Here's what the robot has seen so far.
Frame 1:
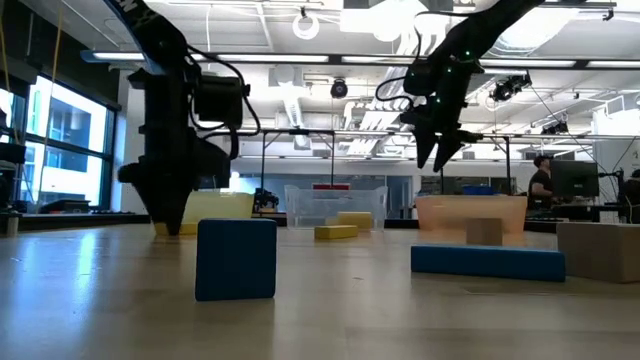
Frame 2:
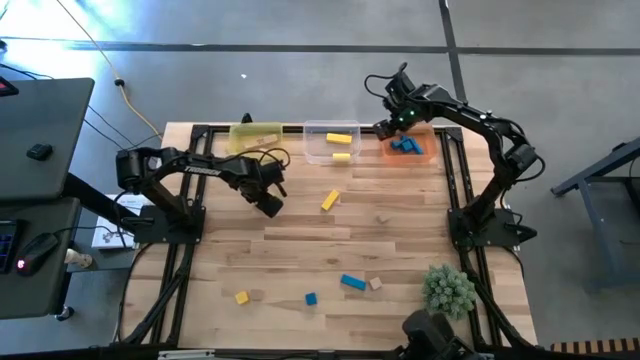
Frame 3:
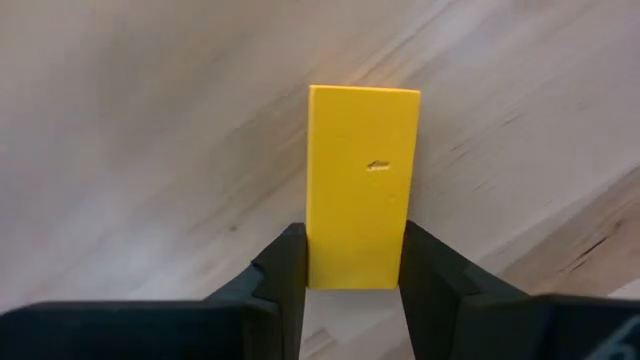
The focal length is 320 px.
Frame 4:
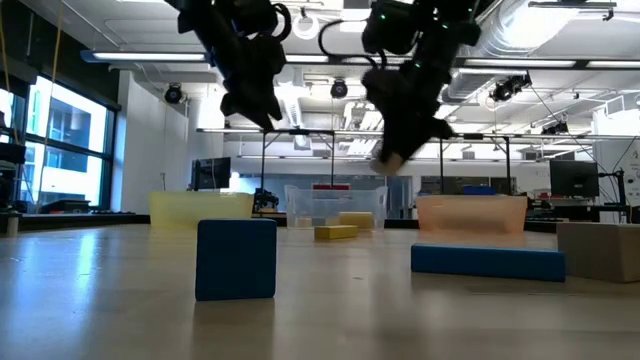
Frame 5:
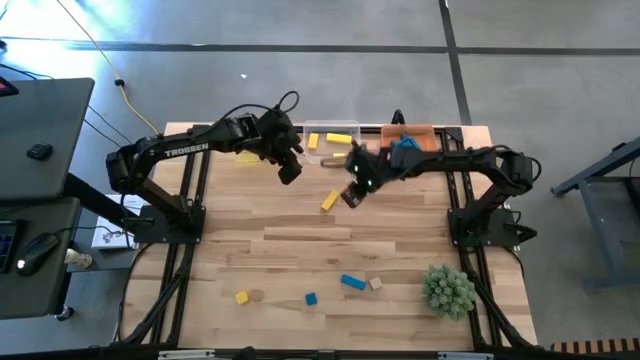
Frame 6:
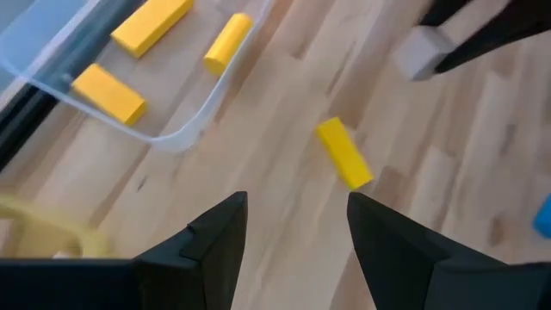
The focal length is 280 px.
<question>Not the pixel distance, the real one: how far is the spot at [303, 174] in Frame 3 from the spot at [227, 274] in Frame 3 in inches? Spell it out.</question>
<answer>two inches</answer>
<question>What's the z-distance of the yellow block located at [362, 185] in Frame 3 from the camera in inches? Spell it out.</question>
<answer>four inches</answer>
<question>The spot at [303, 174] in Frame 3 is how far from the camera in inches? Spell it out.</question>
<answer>four inches</answer>
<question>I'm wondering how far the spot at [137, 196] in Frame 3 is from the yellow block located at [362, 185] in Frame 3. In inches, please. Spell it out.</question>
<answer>three inches</answer>
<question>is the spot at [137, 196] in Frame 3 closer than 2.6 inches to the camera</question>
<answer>no</answer>
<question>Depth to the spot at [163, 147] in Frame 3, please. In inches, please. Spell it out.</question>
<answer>four inches</answer>
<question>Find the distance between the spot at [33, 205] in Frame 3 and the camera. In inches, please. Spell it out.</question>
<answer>four inches</answer>
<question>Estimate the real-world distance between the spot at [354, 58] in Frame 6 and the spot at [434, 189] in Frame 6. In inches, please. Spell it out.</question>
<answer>seven inches</answer>
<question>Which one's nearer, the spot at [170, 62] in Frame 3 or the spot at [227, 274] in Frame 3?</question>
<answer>the spot at [170, 62] in Frame 3</answer>
